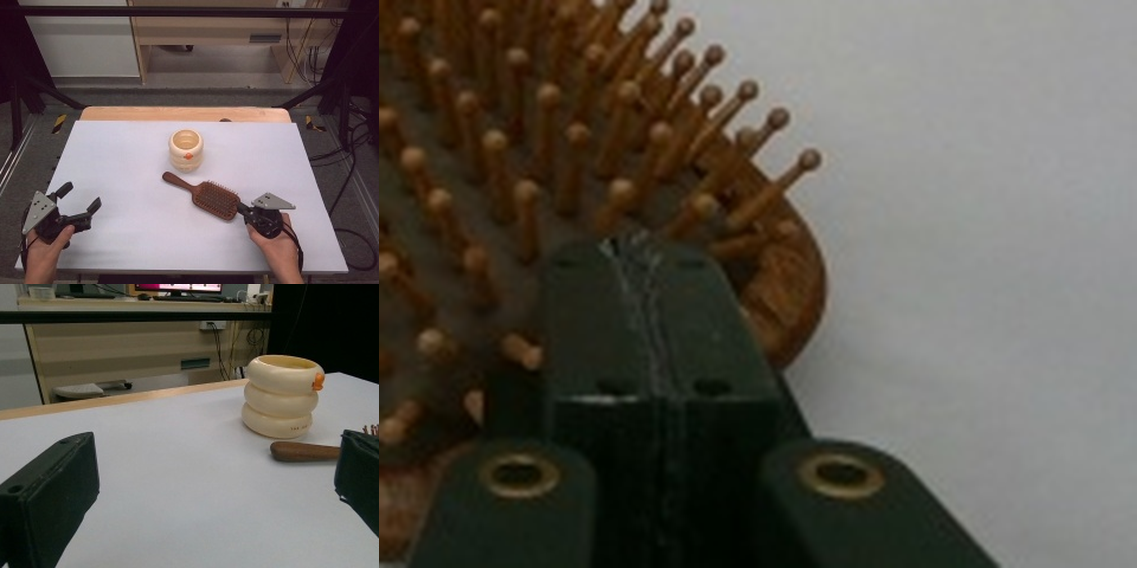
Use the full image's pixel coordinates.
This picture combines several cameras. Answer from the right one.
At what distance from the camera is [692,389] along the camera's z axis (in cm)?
7.9

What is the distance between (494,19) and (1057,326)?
97 millimetres

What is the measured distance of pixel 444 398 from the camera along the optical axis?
10.0 cm

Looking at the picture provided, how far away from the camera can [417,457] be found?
98 millimetres

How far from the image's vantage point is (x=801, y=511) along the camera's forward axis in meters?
0.069

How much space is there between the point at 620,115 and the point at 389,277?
49mm

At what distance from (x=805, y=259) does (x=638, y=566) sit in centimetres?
6.1

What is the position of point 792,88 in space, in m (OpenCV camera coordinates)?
(0.005, -0.037, 0.187)

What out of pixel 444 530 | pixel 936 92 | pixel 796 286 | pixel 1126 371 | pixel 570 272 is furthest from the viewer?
pixel 936 92

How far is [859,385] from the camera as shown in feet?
0.497

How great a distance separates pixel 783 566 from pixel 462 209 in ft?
0.242

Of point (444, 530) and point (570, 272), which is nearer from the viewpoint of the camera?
point (444, 530)

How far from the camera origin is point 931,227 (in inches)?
6.72

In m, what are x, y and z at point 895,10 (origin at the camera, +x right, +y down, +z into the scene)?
(0.026, -0.054, 0.203)

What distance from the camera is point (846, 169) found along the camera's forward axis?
0.580 feet

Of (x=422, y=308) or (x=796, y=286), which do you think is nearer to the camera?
(x=422, y=308)

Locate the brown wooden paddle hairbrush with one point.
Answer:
[422,142]

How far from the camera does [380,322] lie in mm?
107
